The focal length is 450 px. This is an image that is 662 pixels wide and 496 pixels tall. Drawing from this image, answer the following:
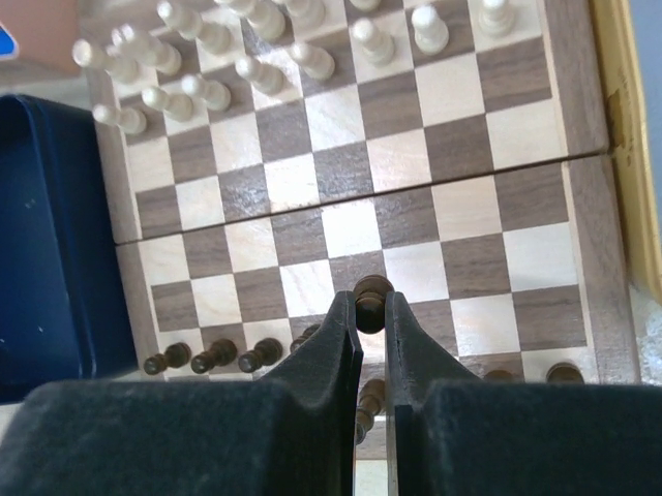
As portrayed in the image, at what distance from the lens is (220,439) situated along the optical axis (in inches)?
1.25

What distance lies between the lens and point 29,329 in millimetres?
370

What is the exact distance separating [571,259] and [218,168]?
19.6 centimetres

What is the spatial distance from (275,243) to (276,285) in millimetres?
24

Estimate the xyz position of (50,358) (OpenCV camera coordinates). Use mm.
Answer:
(-214, 85, 364)

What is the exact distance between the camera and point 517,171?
20.5 centimetres

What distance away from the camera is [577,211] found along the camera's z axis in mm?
196

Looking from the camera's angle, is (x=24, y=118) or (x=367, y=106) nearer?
(x=367, y=106)

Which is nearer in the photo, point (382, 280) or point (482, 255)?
point (382, 280)

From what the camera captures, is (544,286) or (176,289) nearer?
(544,286)

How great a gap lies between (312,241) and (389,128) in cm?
7.2

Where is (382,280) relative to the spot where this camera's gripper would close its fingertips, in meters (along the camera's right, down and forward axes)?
(0.004, -0.007, 0.004)

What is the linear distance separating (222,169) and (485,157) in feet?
0.48

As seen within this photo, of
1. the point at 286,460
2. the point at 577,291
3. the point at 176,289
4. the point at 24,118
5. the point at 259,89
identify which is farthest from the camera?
the point at 24,118

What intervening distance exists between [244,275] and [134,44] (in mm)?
134

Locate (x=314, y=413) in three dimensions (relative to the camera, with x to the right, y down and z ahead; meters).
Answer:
(-0.001, 0.016, 0.044)

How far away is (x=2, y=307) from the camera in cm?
37.9

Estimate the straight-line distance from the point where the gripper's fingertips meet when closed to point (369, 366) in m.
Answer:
0.10

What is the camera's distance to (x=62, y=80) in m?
0.34

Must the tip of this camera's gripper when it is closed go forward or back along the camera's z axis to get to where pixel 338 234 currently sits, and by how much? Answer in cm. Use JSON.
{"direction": "forward", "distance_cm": 9.3}

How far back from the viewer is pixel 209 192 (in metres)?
0.27

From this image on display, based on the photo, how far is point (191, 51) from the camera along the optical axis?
0.27m

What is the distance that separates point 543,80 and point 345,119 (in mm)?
98

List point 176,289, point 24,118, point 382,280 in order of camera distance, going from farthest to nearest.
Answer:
point 24,118 > point 176,289 > point 382,280

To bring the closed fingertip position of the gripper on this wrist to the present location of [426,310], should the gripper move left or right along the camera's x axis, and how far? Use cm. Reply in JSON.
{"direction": "right", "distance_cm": 3.6}

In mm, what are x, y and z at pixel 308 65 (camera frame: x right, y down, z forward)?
(-10, -90, 224)

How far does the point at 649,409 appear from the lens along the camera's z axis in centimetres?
3.0
